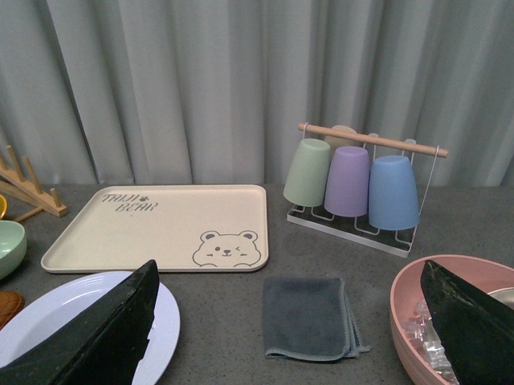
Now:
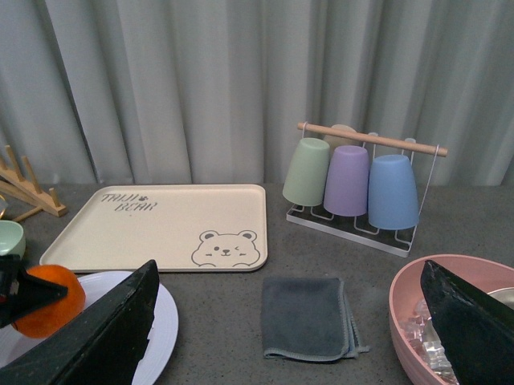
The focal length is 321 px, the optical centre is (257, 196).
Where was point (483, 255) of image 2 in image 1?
[482, 255]
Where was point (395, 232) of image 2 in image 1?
[395, 232]
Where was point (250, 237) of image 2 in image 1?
[250, 237]
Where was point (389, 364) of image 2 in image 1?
[389, 364]
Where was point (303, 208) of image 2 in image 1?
[303, 208]
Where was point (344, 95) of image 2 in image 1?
[345, 95]
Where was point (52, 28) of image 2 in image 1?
[54, 28]
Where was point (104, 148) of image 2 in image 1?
[104, 149]
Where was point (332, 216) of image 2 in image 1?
[333, 216]
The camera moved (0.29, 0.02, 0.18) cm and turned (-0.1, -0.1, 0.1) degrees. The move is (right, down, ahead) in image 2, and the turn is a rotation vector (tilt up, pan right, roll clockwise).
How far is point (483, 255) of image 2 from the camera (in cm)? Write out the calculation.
Match in image 1: (482, 255)
Lens distortion: small
Without the rotation = (482, 255) rotated by (0.1, 0.1, -0.1) degrees = (483, 254)
Parallax in y = 254 - 255 = -1 px, too small to triangulate
Depth by eye ≈ 55.0 cm
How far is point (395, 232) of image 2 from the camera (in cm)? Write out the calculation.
Match in image 1: (395, 232)
Lens distortion: small
Without the rotation = (395, 232) rotated by (0.1, 0.1, -0.1) degrees = (396, 231)
Parallax in x = 396 - 395 = 1 px, too small to triangulate
Depth by eye ≈ 59.0 cm
